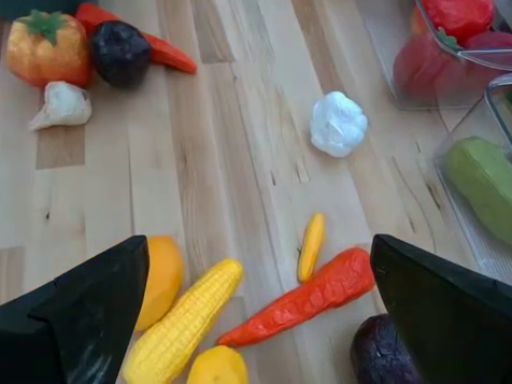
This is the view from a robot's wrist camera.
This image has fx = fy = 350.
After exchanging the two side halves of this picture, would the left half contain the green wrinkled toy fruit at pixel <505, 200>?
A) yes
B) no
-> A) yes
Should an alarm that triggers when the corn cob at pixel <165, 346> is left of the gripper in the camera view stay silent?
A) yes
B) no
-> B) no
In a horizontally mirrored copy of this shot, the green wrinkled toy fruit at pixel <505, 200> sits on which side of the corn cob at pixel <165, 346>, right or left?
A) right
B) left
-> B) left
